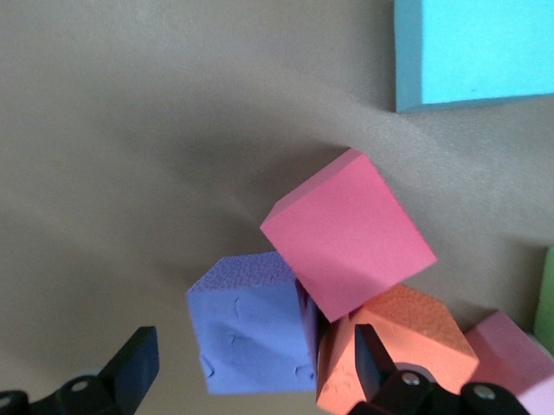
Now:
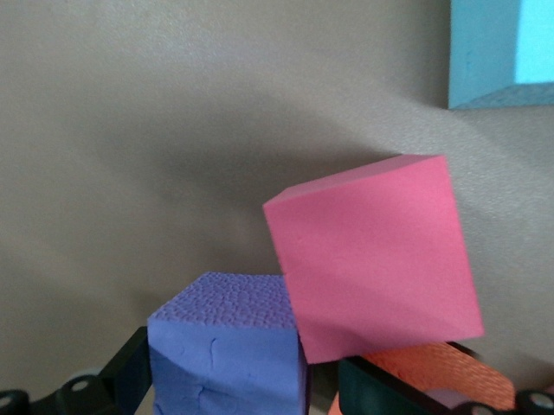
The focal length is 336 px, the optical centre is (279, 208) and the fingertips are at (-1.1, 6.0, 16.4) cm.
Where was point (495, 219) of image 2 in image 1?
[435, 196]
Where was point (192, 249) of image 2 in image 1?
[205, 225]
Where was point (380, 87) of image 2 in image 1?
[343, 96]
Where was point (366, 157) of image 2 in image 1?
[335, 152]
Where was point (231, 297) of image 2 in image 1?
[244, 270]
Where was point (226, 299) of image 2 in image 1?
[241, 272]
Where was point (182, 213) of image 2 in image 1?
[193, 193]
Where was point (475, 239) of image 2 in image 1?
[422, 213]
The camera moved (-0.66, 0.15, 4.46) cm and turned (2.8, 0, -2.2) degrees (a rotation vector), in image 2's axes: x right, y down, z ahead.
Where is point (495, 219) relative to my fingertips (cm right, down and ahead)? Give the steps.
In image 1: (435, 196)
Lens distortion: small
With the camera's turn undone = (435, 196) rotated by (-2.8, 0, 2.2) degrees = (435, 218)
Shift in x = 435 - 495 = -60 px
Pixels from centre = 435 - 279 = 156 px
Depth = (focal length * move right - pixels from centre * move ahead) / shift = (336 * (-0.66) - 156 * 4.46) / (-60) = (-221.76 - 695.76) / (-60) = -917.52 / (-60) = 15.3 cm
Right of the camera ≈ 10.0 cm
Down from the camera ≈ 0.5 cm
From the fingertips = (right, down, depth) - fingertips = (10.0, 0.5, 15.3) - (-1.1, 6.0, 16.4) = (11.1, -5.5, -1.1) cm
Would closing now pinch that exact spot? no
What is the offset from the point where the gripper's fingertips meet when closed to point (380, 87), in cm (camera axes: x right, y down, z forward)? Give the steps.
In image 1: (343, 96)
Lens distortion: small
With the camera's turn undone = (343, 96) rotated by (-2.8, 0, 2.2) degrees = (346, 116)
Shift in x = 346 - 380 = -34 px
Pixels from centre = 346 - 279 = 67 px
Depth = (focal length * move right - pixels from centre * move ahead) / shift = (336 * (-0.66) - 67 * 4.46) / (-34) = (-221.76 - 298.82) / (-34) = -520.58 / (-34) = 15.3 cm
Right of the camera = (x - centre x) * depth / focal length = (380 - 279) * 15.3 / 336 = 4.6 cm
Down from the camera = (y - centre y) * depth / focal length = (87 - 208) * 15.3 / 336 = -5.5 cm
From the fingertips = (right, down, depth) - fingertips = (4.6, -5.5, 15.3) - (-1.1, 6.0, 16.4) = (5.7, -11.5, -1.1) cm
Would closing now pinch that exact spot? no
